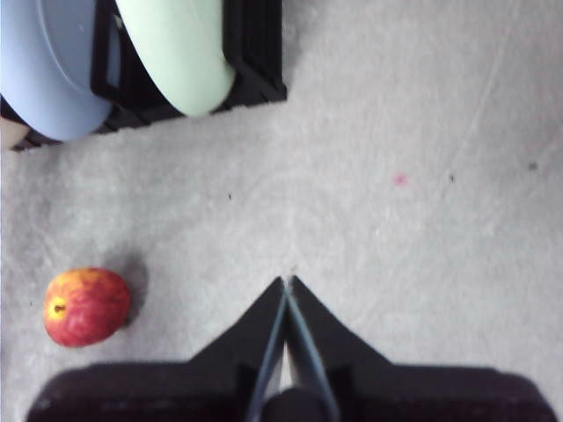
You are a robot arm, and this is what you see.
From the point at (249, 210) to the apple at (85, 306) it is 17.3 cm.
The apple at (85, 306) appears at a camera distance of 36.4 cm.
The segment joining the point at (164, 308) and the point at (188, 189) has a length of 12.1 cm.
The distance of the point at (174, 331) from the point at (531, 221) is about 31.8 cm.
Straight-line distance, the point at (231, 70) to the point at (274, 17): 8.1 cm.
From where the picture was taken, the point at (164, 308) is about 39.4 cm away.
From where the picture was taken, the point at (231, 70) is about 32.4 cm away.
